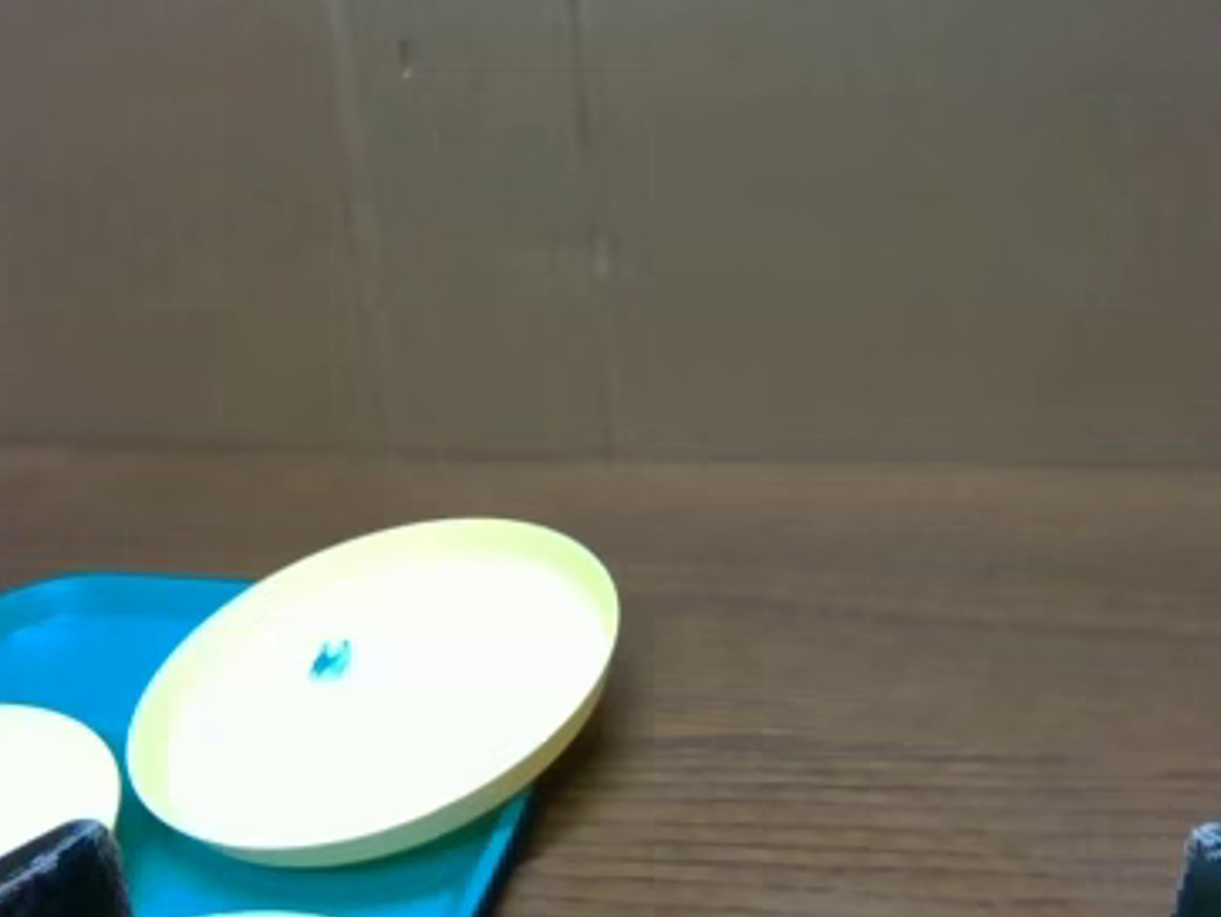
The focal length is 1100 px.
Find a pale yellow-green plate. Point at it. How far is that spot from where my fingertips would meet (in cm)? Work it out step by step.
Where the fingertips would meet: pixel (642, 883), depth: about 9.5 cm
Pale yellow-green plate: pixel (379, 689), depth: about 43.1 cm
Forward = object depth - fingertip depth = 43.1 - 9.5 = 33.6 cm
Right of the fingertips: about -10.4 cm
Down from the fingertips: about 4.7 cm
Straight-line distance = sqrt(forward^2 + right^2 + down^2) = sqrt(33.6^2 + (-10.4)^2 + 4.7^2) = 35.5 cm
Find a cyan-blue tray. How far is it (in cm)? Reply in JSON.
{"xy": [65, 642], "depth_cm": 50.1}
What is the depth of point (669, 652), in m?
0.47
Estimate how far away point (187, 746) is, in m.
0.41
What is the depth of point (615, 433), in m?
0.67
